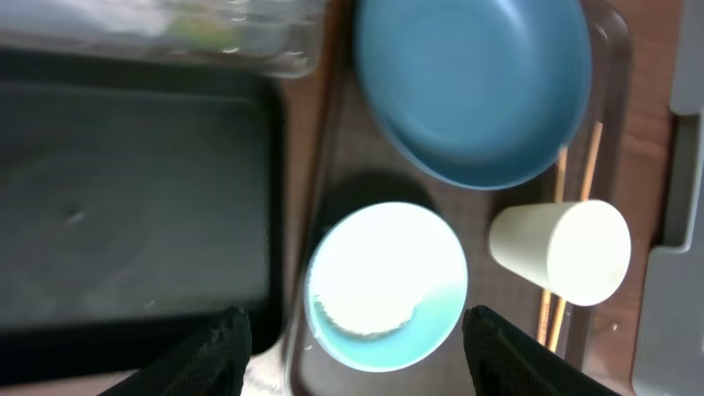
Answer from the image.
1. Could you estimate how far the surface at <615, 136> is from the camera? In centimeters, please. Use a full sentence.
The distance between the lens and the surface at <615, 136> is 37.0 centimeters.
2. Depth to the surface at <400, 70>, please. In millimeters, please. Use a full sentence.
The distance from the camera to the surface at <400, 70> is 294 millimeters.
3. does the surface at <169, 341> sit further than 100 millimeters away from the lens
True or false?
true
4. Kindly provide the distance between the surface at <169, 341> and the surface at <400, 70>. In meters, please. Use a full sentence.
As the crow flies, the surface at <169, 341> to the surface at <400, 70> is 0.271 meters.
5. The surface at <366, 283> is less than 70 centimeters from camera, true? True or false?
true
